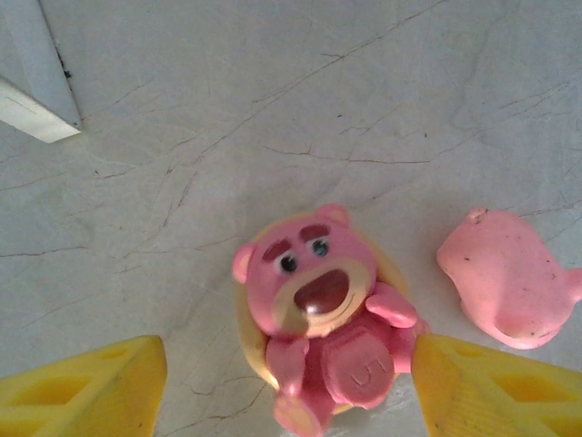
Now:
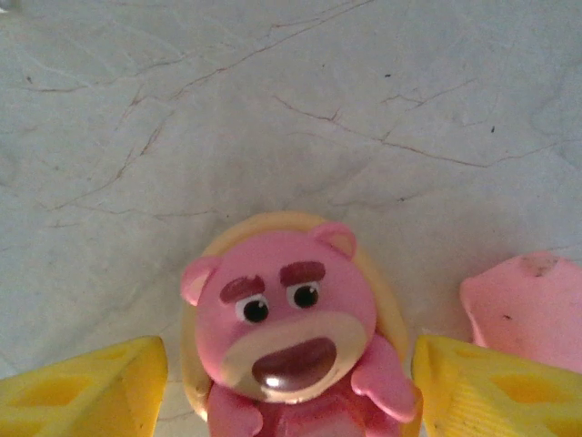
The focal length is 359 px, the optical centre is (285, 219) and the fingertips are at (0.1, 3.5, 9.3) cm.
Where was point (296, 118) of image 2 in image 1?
[283, 158]
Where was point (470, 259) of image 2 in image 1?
[438, 231]
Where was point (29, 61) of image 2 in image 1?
[95, 160]
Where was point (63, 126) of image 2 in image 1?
[122, 198]
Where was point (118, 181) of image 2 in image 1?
[165, 228]
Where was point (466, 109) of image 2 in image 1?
[401, 126]
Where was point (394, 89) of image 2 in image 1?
[346, 123]
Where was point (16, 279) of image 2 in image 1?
[100, 318]
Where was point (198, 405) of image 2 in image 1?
[259, 365]
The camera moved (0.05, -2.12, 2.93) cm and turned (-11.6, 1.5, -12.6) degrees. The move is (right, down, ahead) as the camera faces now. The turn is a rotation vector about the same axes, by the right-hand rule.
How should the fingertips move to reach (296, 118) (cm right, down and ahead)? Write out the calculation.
Same point in image 1: (283, 158)
Lens distortion: small
Without the rotation = (283, 158) rotated by (11.6, -1.5, 12.6) degrees = (296, 80)
Shift in y = 80 - 118 = -38 px
Pixels from centre = 80 - 219 = -139 px
Depth = (focal length * move down - pixels from centre * move ahead) / shift = (359 * (-2.12) - (-139) * 2.93) / (-38) = (-761.08 - (-407.27)) / (-38) = -353.81 / (-38) = 9.3 cm
Right of the camera = (x - centre x) * depth / focal length = (296 - 285) * 9.3 / 359 = 0.3 cm
Down from the camera = (y - centre y) * depth / focal length = (118 - 219) * 9.3 / 359 = -2.6 cm
Offset = (right, down, depth) - fingertips = (0.3, -2.6, 9.3) - (0.1, 3.5, 9.3) = (0.2, -6.1, 0.0) cm
Would closing now pinch that exact spot? no
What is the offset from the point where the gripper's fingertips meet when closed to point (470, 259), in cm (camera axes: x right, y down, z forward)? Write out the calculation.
Same point in image 1: (438, 231)
Lens distortion: small
Without the rotation = (438, 231) rotated by (11.6, -1.5, 12.6) degrees = (429, 191)
Shift in y = 191 - 259 = -68 px
Pixels from centre = 191 - 219 = -28 px
Depth = (focal length * move down - pixels from centre * move ahead) / shift = (359 * (-2.12) - (-28) * 2.93) / (-68) = (-761.08 - (-82.04)) / (-68) = -679.04 / (-68) = 10.0 cm
Right of the camera = (x - centre x) * depth / focal length = (470 - 285) * 10.0 / 359 = 5.2 cm
Down from the camera = (y - centre y) * depth / focal length = (259 - 219) * 10.0 / 359 = 1.1 cm
Offset = (right, down, depth) - fingertips = (5.2, 1.1, 10.0) - (0.1, 3.5, 9.3) = (5.1, -2.4, 0.7) cm
Would closing now pinch that exact spot? no
